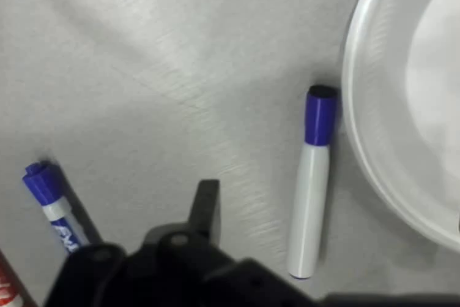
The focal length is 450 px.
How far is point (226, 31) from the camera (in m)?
0.258
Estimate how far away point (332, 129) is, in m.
0.261
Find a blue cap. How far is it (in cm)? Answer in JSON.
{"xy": [320, 119], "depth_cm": 25.3}
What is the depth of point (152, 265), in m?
0.113
